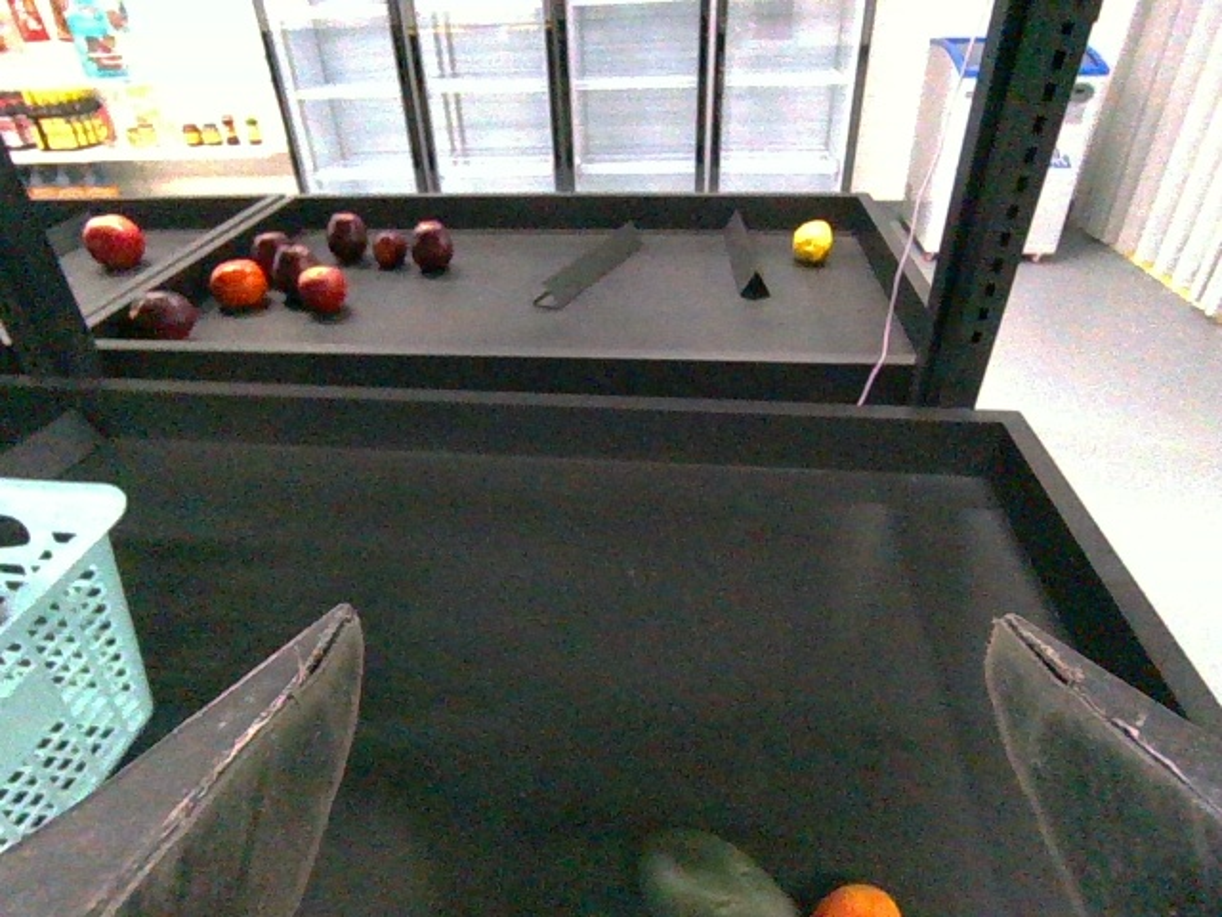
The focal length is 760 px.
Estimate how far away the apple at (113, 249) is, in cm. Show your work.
Real size ~ 10.5 cm
Endpoints: (113, 214), (113, 270)
Size in pixels = 270 - 214 = 56 px
Distance from the camera = focal length * real size / size in pixels = 760 * 10.5 / 56 = 142.5 cm
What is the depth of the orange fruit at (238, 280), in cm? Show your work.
Real size ~ 8.0 cm
Endpoints: (238, 260), (238, 308)
Size in pixels = 308 - 260 = 48 px
Distance from the camera = focal length * real size / size in pixels = 760 * 8.0 / 48 = 126.7 cm
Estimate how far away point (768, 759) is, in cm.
55.0
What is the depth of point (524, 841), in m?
0.498
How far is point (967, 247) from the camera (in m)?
0.744
